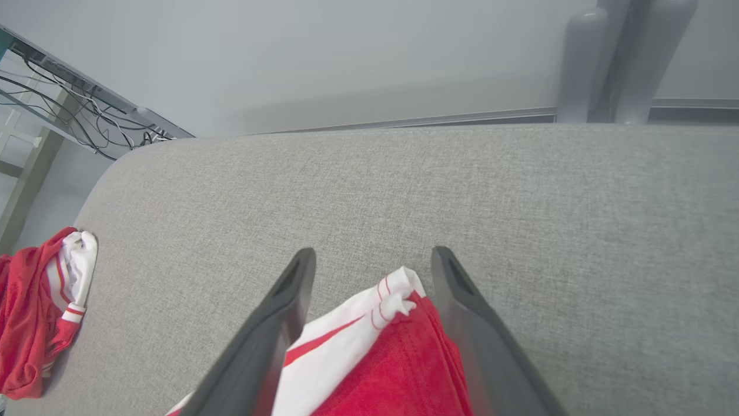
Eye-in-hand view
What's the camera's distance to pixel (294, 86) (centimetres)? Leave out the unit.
49.2
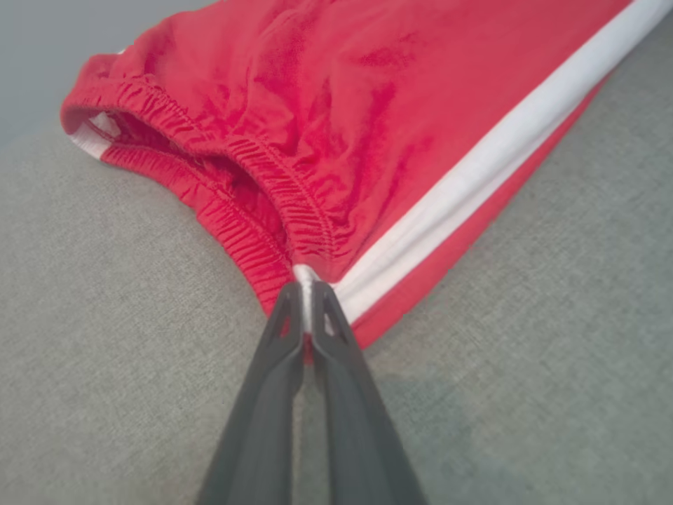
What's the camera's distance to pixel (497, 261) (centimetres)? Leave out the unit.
13.6
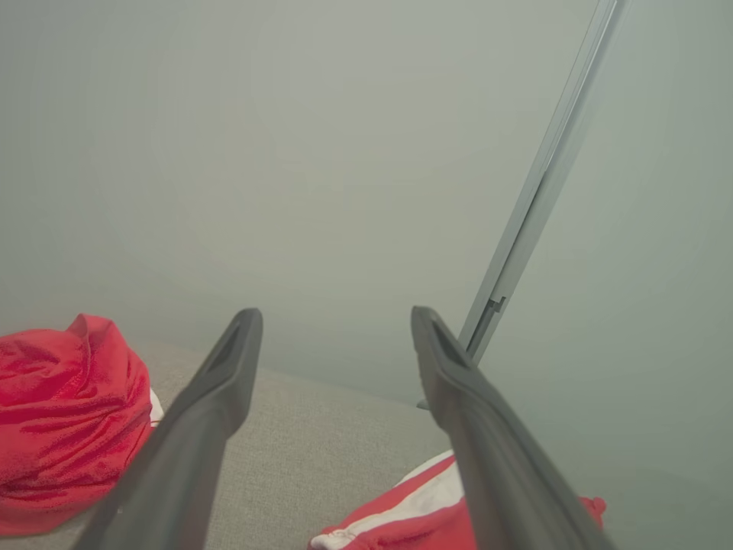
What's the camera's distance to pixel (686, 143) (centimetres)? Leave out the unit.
70.4
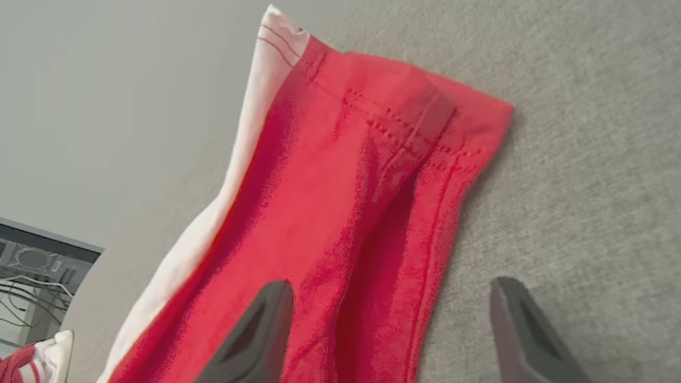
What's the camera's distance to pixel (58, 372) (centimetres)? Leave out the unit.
40.5
